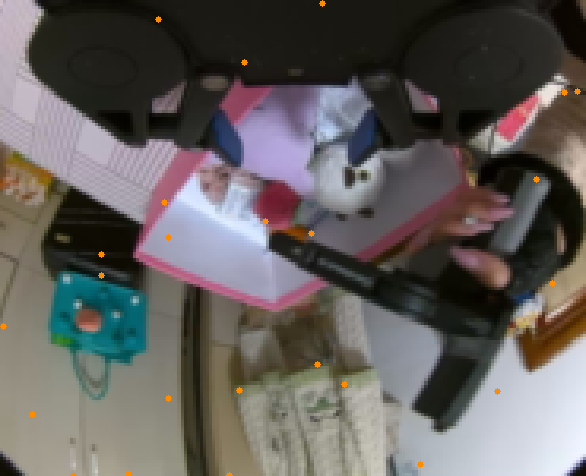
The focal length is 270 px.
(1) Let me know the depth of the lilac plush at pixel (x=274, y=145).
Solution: 0.23 m
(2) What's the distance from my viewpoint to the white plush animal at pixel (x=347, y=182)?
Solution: 0.25 m
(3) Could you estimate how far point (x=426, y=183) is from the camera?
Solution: 0.27 m
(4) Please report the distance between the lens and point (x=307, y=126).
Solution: 0.24 m
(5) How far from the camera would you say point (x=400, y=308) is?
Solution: 0.12 m
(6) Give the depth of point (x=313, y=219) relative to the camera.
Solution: 0.38 m
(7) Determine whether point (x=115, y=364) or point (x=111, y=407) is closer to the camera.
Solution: Point (x=111, y=407)
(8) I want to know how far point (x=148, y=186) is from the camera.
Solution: 0.31 m
